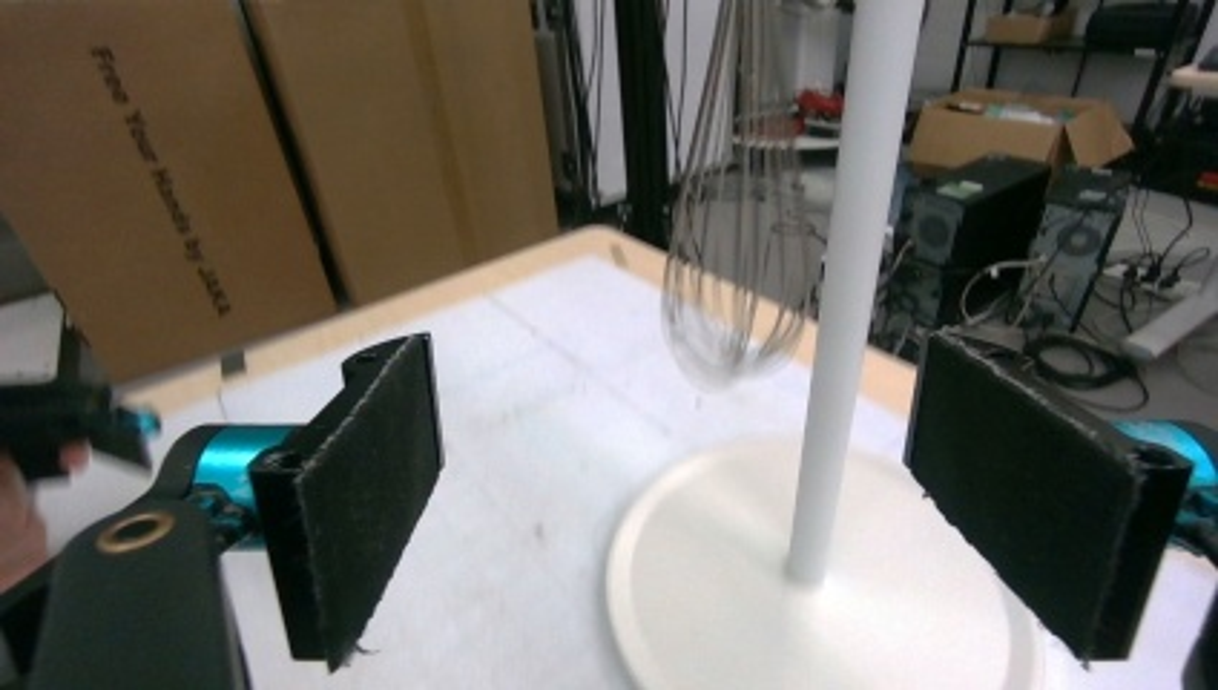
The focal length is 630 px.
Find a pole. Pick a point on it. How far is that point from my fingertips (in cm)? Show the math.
Where the fingertips would meet: pixel (658, 380), depth ≈ 11.2 cm
Pole: pixel (845, 288), depth ≈ 22.9 cm
Ahead = object depth - fingertip depth = 22.9 - 11.2 = 11.7 cm
Right of the fingertips ≈ 7.8 cm
Down from the fingertips ≈ -2.7 cm
Straight-line distance = √(ahead² + right² + down²) = √(11.7² + 7.8² + (-2.7)²) = 14.3 cm
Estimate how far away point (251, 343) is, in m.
1.929
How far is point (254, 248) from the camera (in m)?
1.808
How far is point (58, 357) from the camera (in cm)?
174.1
